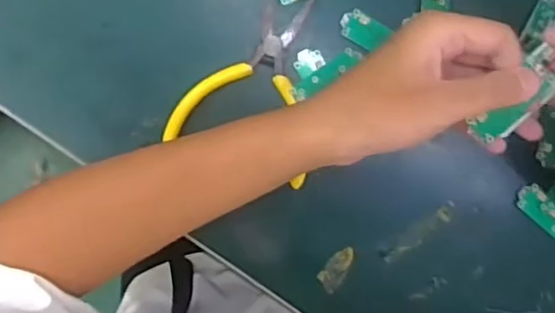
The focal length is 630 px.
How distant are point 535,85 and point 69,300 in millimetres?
278

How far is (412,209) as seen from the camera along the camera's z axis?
15.91 inches

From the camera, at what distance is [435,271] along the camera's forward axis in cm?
40.9

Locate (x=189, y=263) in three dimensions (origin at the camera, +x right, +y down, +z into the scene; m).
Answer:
(-0.071, 0.086, 0.523)

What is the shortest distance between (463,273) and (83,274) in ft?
0.766

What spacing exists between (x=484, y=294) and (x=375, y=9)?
19.9 cm

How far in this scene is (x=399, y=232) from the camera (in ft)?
1.331

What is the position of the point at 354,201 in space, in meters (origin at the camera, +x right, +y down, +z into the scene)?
(0.050, 0.029, 0.407)

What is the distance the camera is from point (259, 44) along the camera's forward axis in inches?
15.42

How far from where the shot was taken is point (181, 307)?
49.9cm

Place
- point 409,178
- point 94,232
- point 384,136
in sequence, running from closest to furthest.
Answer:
1. point 384,136
2. point 94,232
3. point 409,178

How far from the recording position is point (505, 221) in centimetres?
40.5

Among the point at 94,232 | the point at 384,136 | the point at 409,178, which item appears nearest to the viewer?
the point at 384,136

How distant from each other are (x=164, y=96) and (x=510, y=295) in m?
0.258

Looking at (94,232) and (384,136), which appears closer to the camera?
(384,136)

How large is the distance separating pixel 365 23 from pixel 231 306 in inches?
9.43

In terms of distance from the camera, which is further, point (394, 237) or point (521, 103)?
point (394, 237)

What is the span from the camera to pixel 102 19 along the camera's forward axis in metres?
0.400

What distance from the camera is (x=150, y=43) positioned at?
0.399 metres

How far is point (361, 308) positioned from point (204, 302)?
0.146 m

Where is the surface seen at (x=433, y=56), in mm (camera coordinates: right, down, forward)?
(79, -50, 312)

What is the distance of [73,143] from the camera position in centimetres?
40.9

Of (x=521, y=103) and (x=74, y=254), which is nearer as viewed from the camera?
(x=521, y=103)
